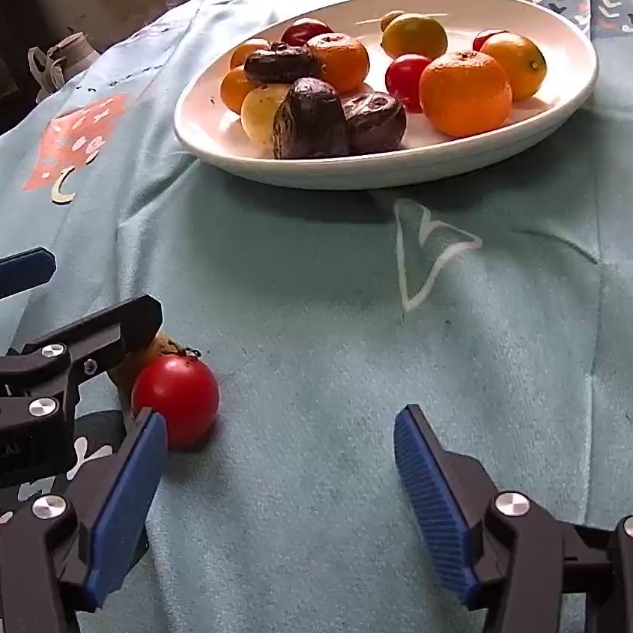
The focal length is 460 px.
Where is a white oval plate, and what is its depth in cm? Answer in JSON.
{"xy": [208, 129], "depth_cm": 26.5}
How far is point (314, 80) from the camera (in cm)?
18.8
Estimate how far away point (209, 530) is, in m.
0.129
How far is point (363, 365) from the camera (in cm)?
15.0
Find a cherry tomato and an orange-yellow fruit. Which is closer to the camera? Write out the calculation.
Cherry tomato: at (175, 386), depth: about 14.4 cm
Orange-yellow fruit: at (467, 98), depth: about 18.1 cm
Compare the depths: 14.4 < 18.1
Answer: cherry tomato
